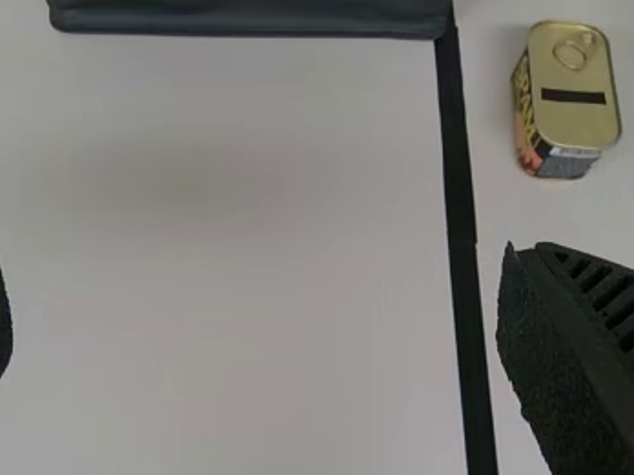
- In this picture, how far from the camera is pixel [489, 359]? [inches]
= 17
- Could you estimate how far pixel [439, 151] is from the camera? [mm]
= 500
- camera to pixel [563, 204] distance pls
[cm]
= 49
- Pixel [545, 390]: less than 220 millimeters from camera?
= Yep.
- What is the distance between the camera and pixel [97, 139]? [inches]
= 19
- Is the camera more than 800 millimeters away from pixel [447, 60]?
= Nope.
